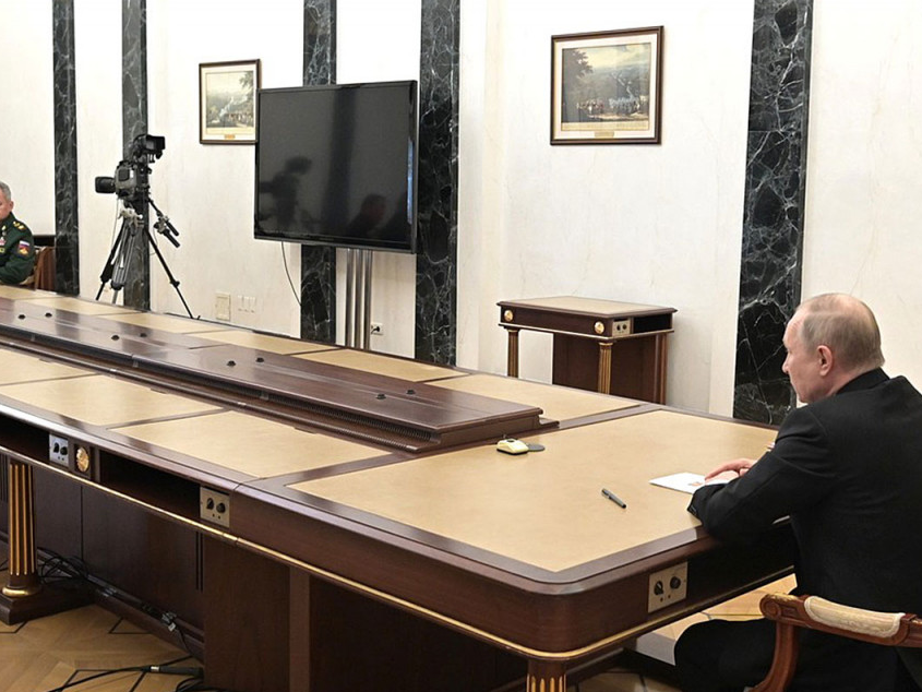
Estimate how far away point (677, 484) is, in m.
2.693
